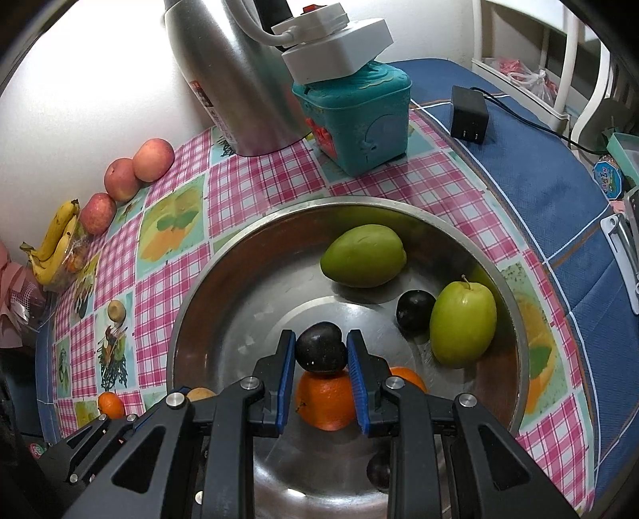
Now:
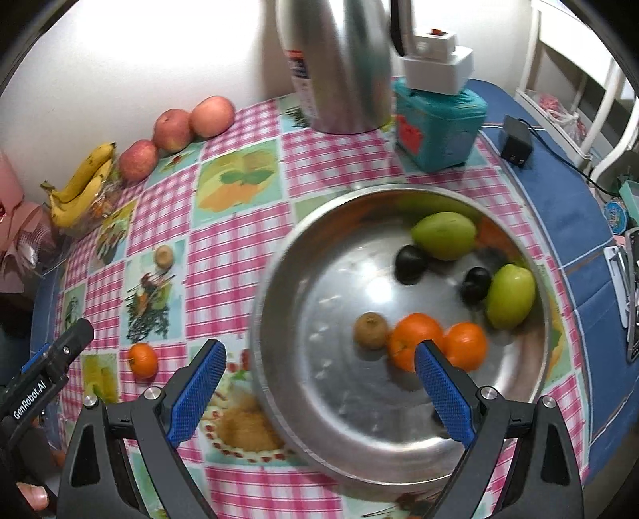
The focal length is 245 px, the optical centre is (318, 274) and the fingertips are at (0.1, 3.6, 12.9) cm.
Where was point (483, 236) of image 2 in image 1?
[424, 244]
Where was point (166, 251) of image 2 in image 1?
[115, 306]
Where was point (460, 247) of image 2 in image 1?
[384, 268]
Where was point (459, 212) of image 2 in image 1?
[381, 222]
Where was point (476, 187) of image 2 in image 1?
[420, 180]
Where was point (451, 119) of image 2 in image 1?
[356, 105]
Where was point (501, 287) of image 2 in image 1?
[443, 317]
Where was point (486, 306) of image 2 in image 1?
[430, 340]
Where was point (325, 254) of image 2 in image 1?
[242, 295]
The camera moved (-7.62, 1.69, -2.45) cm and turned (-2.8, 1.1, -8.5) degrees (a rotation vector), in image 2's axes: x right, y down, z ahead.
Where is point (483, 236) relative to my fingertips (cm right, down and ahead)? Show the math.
Same point in image 1: (424, 244)
Lens distortion: too large to triangulate
Depth by eye ≈ 17.9 cm
Right of the camera ≈ 14.6 cm
Down from the camera ≈ -3.4 cm
Offset = (right, down, depth) − fingertips = (14.6, -3.4, 17.9) − (0.1, 3.6, 12.9) = (14.5, -7.0, 5.0) cm
Between the fingers? no
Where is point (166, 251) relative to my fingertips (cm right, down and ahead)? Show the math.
Same point in image 1: (115, 306)
Lens distortion: too large to triangulate
Depth by eye ≈ 23.5 cm
Right of the camera ≈ -17.0 cm
Down from the camera ≈ -2.6 cm
Offset = (right, down, depth) − fingertips = (-17.0, -2.6, 23.5) − (0.1, 3.6, 12.9) = (-17.1, -6.2, 10.6) cm
Between the fingers? no
